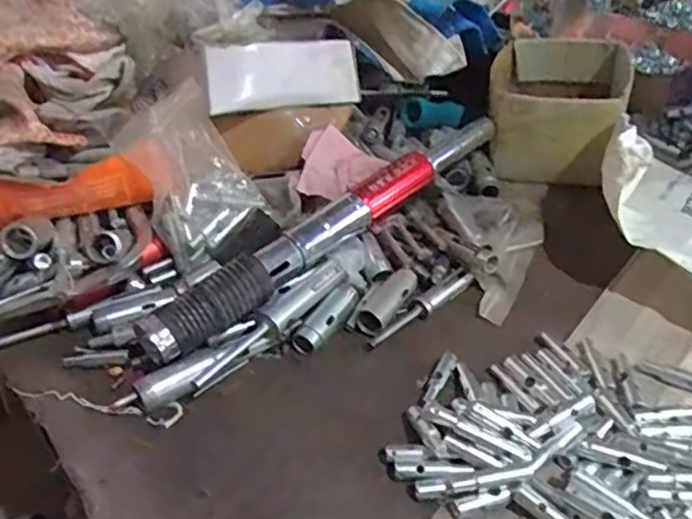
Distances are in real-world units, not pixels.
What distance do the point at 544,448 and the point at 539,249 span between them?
219mm

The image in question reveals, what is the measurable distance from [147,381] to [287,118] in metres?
0.29

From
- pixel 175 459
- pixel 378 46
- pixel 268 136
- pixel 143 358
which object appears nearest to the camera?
pixel 175 459

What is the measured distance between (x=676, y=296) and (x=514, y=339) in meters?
0.15

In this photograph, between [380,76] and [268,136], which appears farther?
[380,76]

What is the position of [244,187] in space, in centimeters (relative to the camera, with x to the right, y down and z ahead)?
(-9.2, -6.5, 59.8)

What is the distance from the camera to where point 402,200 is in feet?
1.96

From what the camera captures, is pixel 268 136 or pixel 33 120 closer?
pixel 33 120

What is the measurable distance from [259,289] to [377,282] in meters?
0.11

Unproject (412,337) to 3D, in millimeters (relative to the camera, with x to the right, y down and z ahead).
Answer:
(53, 62, 525)

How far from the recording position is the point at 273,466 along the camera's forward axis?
0.44 metres

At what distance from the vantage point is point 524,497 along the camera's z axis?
397mm

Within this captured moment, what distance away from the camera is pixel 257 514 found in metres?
0.41

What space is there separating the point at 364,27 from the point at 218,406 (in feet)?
1.43

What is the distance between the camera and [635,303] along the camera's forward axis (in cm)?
54.6

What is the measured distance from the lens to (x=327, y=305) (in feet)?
1.77

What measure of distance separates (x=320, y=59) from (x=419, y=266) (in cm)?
23.1

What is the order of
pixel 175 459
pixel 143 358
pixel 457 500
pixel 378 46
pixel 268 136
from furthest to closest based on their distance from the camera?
pixel 378 46 → pixel 268 136 → pixel 143 358 → pixel 175 459 → pixel 457 500

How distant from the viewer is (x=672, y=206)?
59.1cm

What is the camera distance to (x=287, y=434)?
463 millimetres

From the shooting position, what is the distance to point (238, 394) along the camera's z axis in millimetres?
498

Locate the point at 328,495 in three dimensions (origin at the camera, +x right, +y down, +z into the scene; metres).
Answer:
(-0.011, 0.152, 0.424)

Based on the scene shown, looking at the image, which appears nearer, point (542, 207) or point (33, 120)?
point (33, 120)
